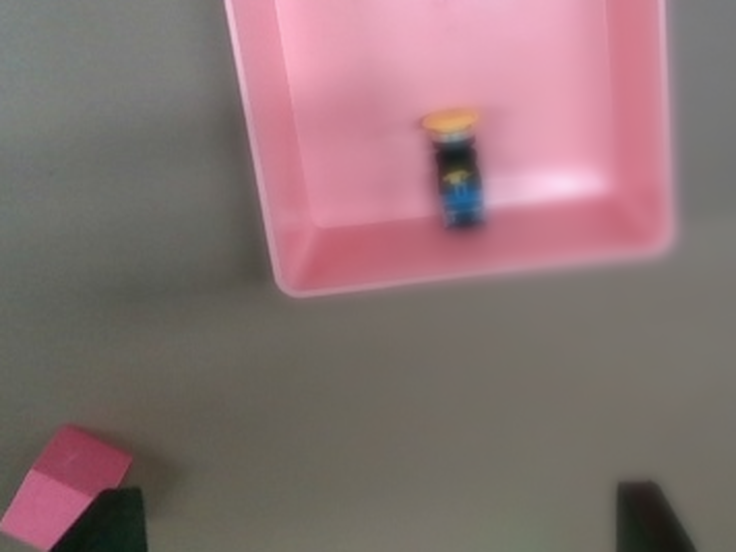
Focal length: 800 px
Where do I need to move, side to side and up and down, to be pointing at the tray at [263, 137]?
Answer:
88 mm to the left; 62 mm up
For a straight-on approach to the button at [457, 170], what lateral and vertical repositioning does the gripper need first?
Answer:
30 mm to the right; 39 mm up
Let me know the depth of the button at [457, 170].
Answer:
Roughly 531 mm
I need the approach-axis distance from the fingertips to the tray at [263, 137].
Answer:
Roughly 321 mm
